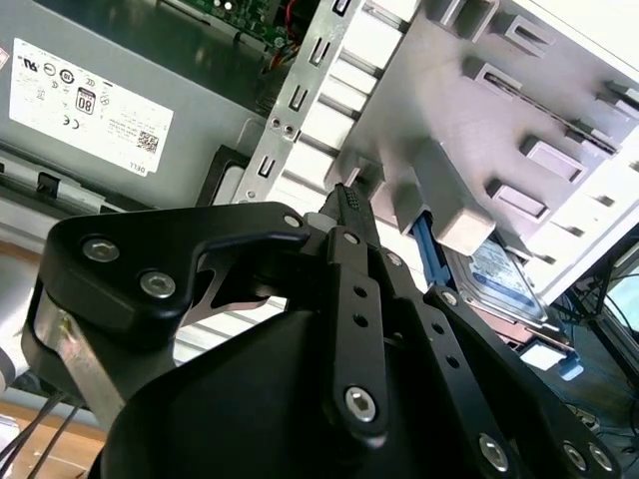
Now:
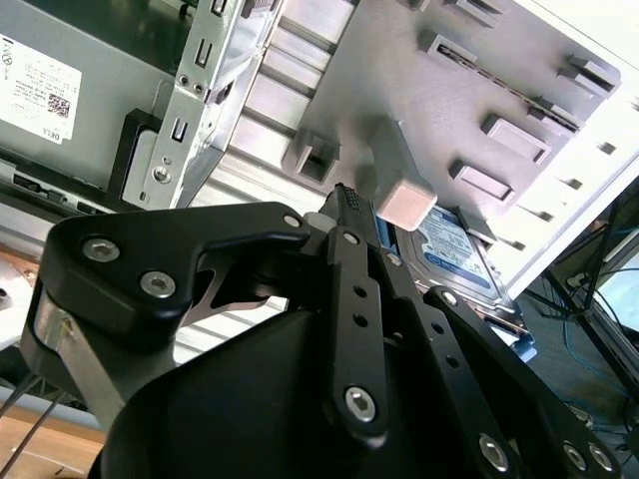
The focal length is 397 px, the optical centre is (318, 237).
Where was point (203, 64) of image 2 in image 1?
[296, 108]
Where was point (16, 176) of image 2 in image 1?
[102, 206]
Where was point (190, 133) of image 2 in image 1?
[276, 169]
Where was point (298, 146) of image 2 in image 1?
[341, 165]
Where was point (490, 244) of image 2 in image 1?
[526, 261]
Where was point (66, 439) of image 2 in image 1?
[88, 443]
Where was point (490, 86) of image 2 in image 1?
[532, 110]
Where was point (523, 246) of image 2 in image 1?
[554, 261]
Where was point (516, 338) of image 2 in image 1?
[563, 356]
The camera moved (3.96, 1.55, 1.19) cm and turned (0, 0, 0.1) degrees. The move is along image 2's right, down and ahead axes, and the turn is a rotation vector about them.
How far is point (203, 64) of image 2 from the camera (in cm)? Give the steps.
Same point in image 1: (296, 108)
Lens distortion: small
Without the rotation = (296, 108) rotated by (0, 0, -0.1) degrees = (296, 108)
Parallax in x = 296 − 203 = 93 px
Pixels from centre = 296 − 318 = -22 px
Depth = (focal length × move right − pixels from centre × move ahead) / parallax = (397 × 3.96 − (-22) × 1.19) / 93 = (1572.12 − (-26.18)) / 93 = 1598.3 / 93 = 17.2 cm
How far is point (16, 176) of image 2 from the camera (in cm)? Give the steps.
Same point in image 1: (102, 206)
Lens distortion: small
Without the rotation = (102, 206) rotated by (0, 0, -0.1) degrees = (102, 206)
Parallax in x = 102 − 16 = 86 px
Pixels from centre = 102 − 318 = -216 px
Depth = (focal length × move right − pixels from centre × move ahead) / parallax = (397 × 3.96 − (-216) × 1.19) / 86 = (1572.12 − (-257.04)) / 86 = 1829.16 / 86 = 21.3 cm
